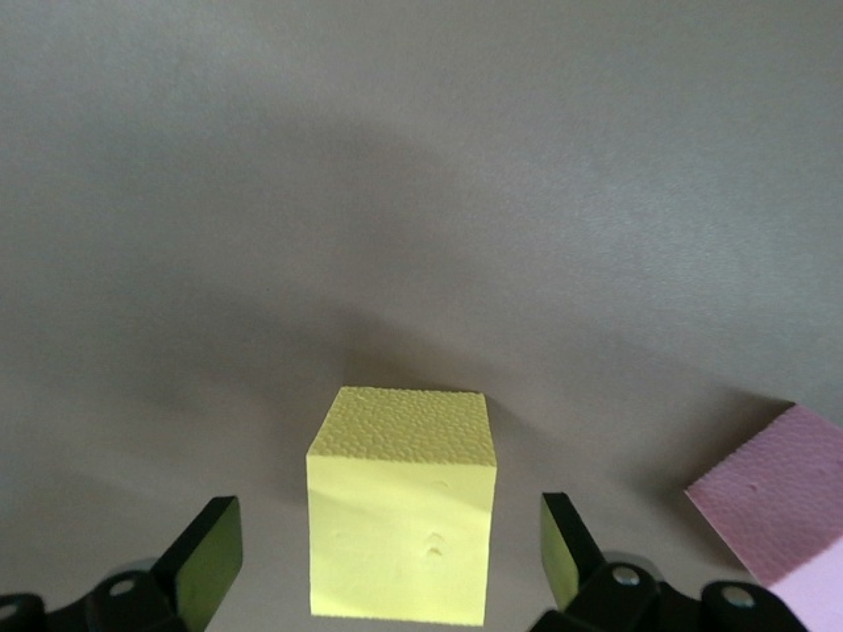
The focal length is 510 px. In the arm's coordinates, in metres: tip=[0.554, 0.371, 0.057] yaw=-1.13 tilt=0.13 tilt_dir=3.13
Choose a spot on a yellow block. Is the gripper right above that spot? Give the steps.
Yellow block: at (402, 466)
Where the gripper would land: (391, 503)
Gap right in the image ≈ 0.004 m
Gap up in the image ≈ 0.013 m
Image right, in the arm's axes = (cos(yaw), sin(yaw)) = (cos(-1.13), sin(-1.13)) = (0.427, -0.904)
Image up, in the arm's axes = (-sin(yaw), cos(yaw)) = (0.904, 0.427)
Move = gap right × image right + gap up × image up = 0.004 × (0.427, -0.904) + 0.013 × (0.904, 0.427) = (0.013, 0.002) m
New position = tip + move = (0.554, 0.371) + (0.013, 0.002) = (0.567, 0.373) m
Length of the move = √(0.013² + 0.002²) = 0.013 m
Lined up (within 0.02 m)? 0.013 < 0.02, so yes
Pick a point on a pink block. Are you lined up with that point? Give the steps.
Pink block: at (771, 499)
Where the gripper would land: (391, 503)
Gap right in the image ≈ 0.140 m
Gap up in the image ≈ -0.017 m
Image right, in the arm's axes = (cos(yaw), sin(yaw)) = (cos(-1.13), sin(-1.13)) = (0.427, -0.904)
Image up, in the arm's axes = (-sin(yaw), cos(yaw)) = (0.904, 0.427)
Move = gap right × image right + gap up × image up = 0.140 × (0.427, -0.904) + (-0.017) × (0.904, 0.427) = (0.044, -0.134) m
New position = tip + move = (0.554, 0.371) + (0.044, -0.134) = (0.598, 0.237) m
Length of the move = √(0.044² + (-0.134)²) = 0.141 m
Lined up (within 0.02 m)? 0.141 ≥ 0.02, so no
